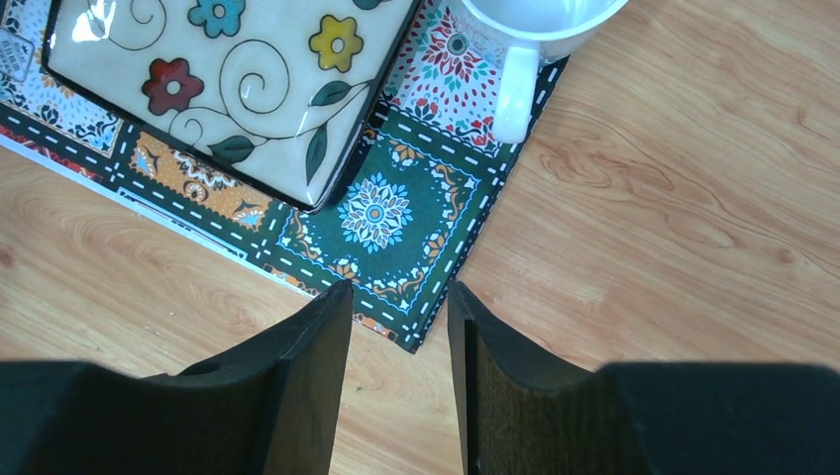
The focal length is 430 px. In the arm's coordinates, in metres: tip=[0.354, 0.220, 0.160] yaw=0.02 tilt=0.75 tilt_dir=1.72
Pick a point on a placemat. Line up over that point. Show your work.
Placemat: at (389, 237)
Going straight down, the gripper lands at: (432, 240)
Offset right in the image: about -0.028 m
Offset up in the image: about 0.001 m
Image right, in the arm's axes = (cos(yaw), sin(yaw)) = (cos(0.02), sin(0.02)) = (1.000, 0.020)
Image up, in the arm's axes = (-sin(yaw), cos(yaw)) = (-0.020, 1.000)
Move = offset right * image right + offset up * image up = -0.028 * (1.000, 0.020) + 0.001 * (-0.020, 1.000) = (-0.028, 0.000) m
Goal = tip + move = (0.354, 0.220) + (-0.028, 0.000) = (0.326, 0.220) m
Length of the move = sqrt((-0.028)^2 + 0.000^2) = 0.028 m
Already lined up (within 0.02 m)? 0.028 >= 0.02, so no
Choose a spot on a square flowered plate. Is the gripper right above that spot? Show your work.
Square flowered plate: at (249, 78)
Going straight down, the gripper lands at: (432, 240)
Offset right in the image: about -0.116 m
Offset up in the image: about 0.103 m
Image right, in the arm's axes = (cos(yaw), sin(yaw)) = (cos(0.02), sin(0.02)) = (1.000, 0.020)
Image up, in the arm's axes = (-sin(yaw), cos(yaw)) = (-0.020, 1.000)
Move = offset right * image right + offset up * image up = -0.116 * (1.000, 0.020) + 0.103 * (-0.020, 1.000) = (-0.118, 0.101) m
Goal = tip + move = (0.354, 0.220) + (-0.118, 0.101) = (0.236, 0.321) m
Length of the move = sqrt((-0.118)^2 + 0.101^2) = 0.155 m
Lined up (within 0.02 m)? 0.155 >= 0.02, so no
